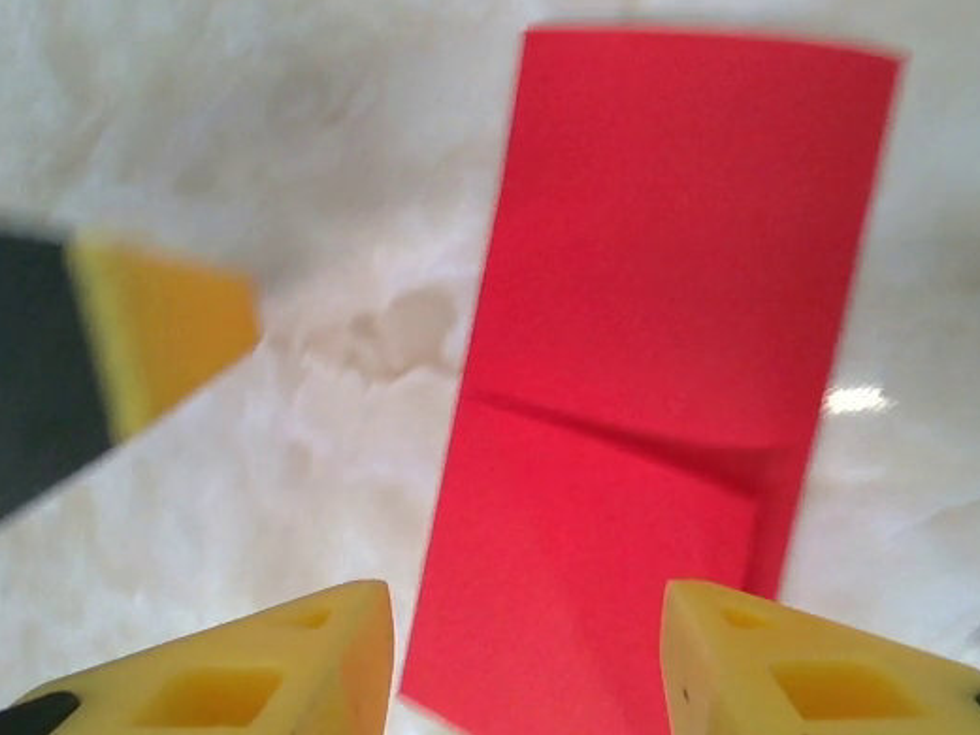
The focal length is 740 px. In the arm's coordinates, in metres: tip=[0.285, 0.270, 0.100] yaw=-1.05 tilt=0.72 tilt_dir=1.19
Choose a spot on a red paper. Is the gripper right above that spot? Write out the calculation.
Red paper: at (688, 176)
Spot straight below the gripper: (712, 517)
Offset right in the picture ≈ -0.003 m
Offset up in the picture ≈ 0.081 m
Picture right, in the arm's axes = (cos(yaw), sin(yaw)) = (cos(-1.05), sin(-1.05)) = (0.498, -0.867)
Picture up, in the arm's axes = (-sin(yaw), cos(yaw)) = (0.867, 0.498)
Move = offset right · picture right + offset up · picture up = -0.003 · (0.498, -0.867) + 0.081 · (0.867, 0.498) = (0.069, 0.043) m
New position = tip + move = (0.285, 0.270) + (0.069, 0.043) = (0.354, 0.313) m
Length of the move = √(0.069² + 0.043²) = 0.081 m
Lined up (within 0.02 m)? 0.081 ≥ 0.02, so no
